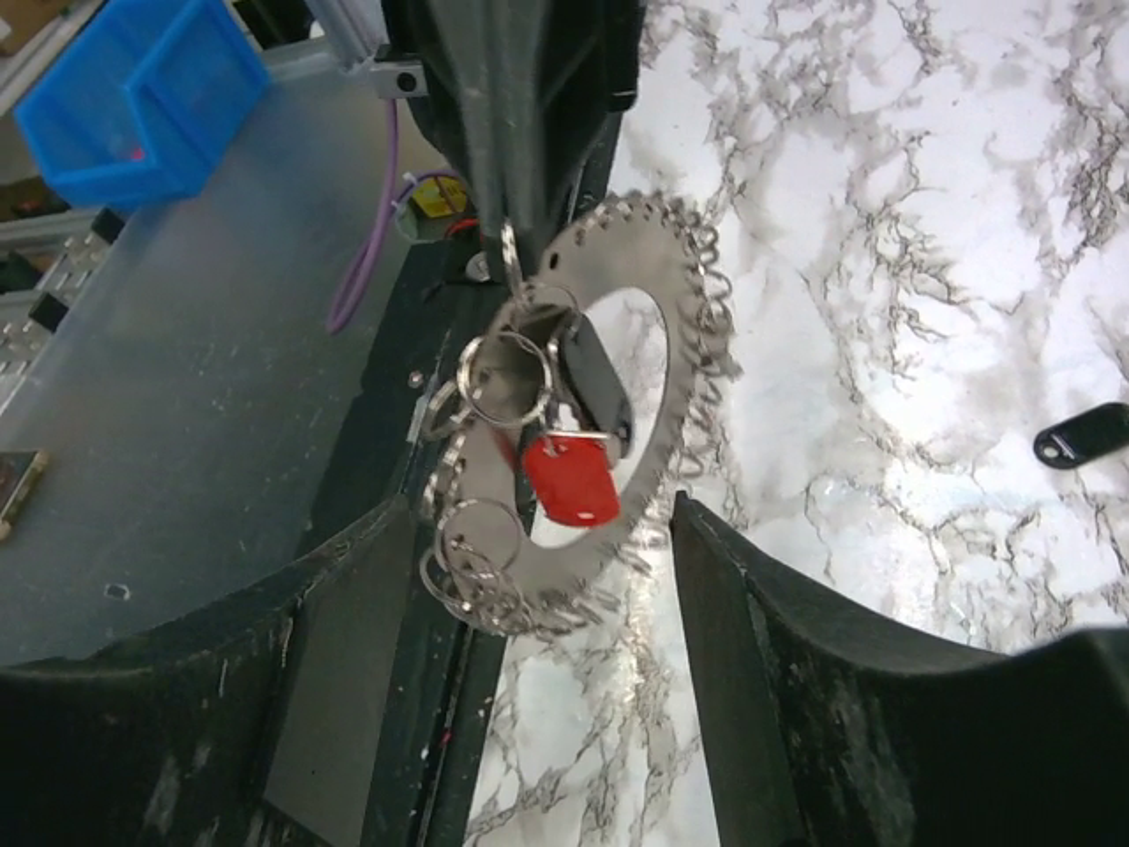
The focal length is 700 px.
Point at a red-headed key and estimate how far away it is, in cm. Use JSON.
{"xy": [570, 479], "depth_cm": 16.1}
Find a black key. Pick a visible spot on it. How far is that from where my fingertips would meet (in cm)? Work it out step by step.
Where the fingertips would meet: pixel (540, 519), depth ≈ 14.9 cm
Black key: pixel (1080, 436), depth ≈ 32.2 cm
Forward = object depth - fingertip depth = 32.2 - 14.9 = 17.3 cm
Right of the fingertips ≈ 24.7 cm
Down from the fingertips ≈ -1.5 cm
Total distance = sqrt(forward^2 + right^2 + down^2) = sqrt(17.3^2 + 24.7^2 + (-1.5)^2) = 30.2 cm
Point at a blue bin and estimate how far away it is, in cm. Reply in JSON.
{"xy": [142, 99], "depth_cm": 63.6}
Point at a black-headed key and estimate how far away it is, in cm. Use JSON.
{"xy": [593, 392], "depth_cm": 16.8}
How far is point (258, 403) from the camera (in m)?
0.513
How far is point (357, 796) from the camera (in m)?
0.110
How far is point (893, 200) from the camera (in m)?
0.434
